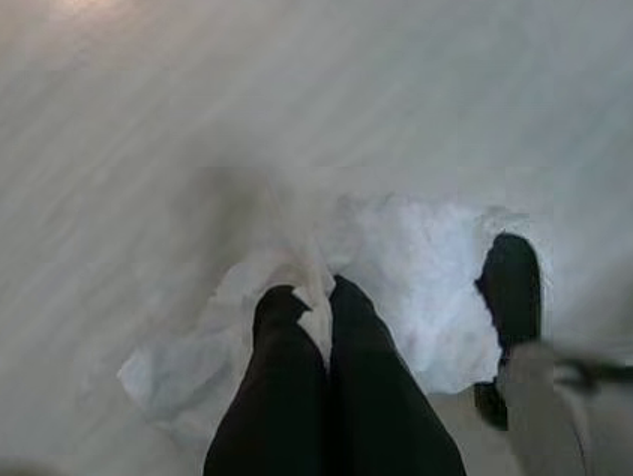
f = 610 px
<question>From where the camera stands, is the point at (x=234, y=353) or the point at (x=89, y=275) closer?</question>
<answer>point at (x=234, y=353)</answer>
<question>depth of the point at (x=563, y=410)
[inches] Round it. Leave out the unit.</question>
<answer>11</answer>
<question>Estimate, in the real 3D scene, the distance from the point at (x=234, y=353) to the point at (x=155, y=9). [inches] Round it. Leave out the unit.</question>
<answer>22</answer>
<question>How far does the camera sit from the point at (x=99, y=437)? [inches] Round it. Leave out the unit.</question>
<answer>24</answer>
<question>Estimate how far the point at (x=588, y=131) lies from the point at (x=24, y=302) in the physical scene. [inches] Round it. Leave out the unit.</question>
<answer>22</answer>
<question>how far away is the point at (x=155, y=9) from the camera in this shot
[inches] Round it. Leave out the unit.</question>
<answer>23</answer>
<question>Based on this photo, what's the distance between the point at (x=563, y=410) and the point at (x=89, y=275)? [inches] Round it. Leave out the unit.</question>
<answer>18</answer>
